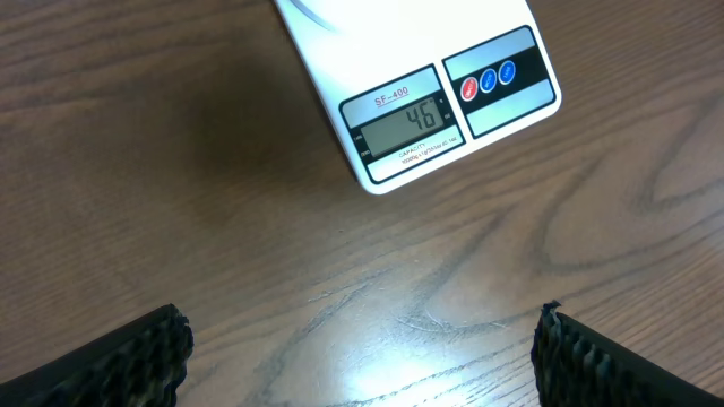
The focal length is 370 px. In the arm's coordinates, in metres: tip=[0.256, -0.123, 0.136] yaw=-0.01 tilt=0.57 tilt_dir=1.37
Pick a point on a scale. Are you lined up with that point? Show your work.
Scale: at (431, 69)
Spot straight below the gripper: (337, 278)
Offset right in the image ≈ 0.056 m
Offset up in the image ≈ 0.133 m
Image right, in the arm's axes = (cos(yaw), sin(yaw)) = (cos(-0.01), sin(-0.01)) = (1.000, -0.010)
Image up, in the arm's axes = (-sin(yaw), cos(yaw)) = (0.010, 1.000)
Move = offset right × image right + offset up × image up = 0.056 × (1.000, -0.010) + 0.133 × (0.010, 1.000) = (0.057, 0.132) m
Target = tip + move = (0.256, -0.123) + (0.057, 0.132) = (0.313, 0.009) m
Distance to move = √(0.057² + 0.132²) = 0.144 m
Lined up (within 0.02 m)? 0.144 ≥ 0.02, so no
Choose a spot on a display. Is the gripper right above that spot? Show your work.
Display: at (415, 119)
Spot straight below the gripper: (337, 278)
Offset right in the image ≈ 0.046 m
Offset up in the image ≈ 0.100 m
Image right, in the arm's axes = (cos(yaw), sin(yaw)) = (cos(-0.01), sin(-0.01)) = (1.000, -0.010)
Image up, in the arm's axes = (-sin(yaw), cos(yaw)) = (0.010, 1.000)
Move = offset right × image right + offset up × image up = 0.046 × (1.000, -0.010) + 0.100 × (0.010, 1.000) = (0.047, 0.100) m
Target = tip + move = (0.256, -0.123) + (0.047, 0.100) = (0.303, -0.023) m
Distance to move = √(0.047² + 0.100²) = 0.110 m
Lined up (within 0.02 m)? 0.110 ≥ 0.02, so no
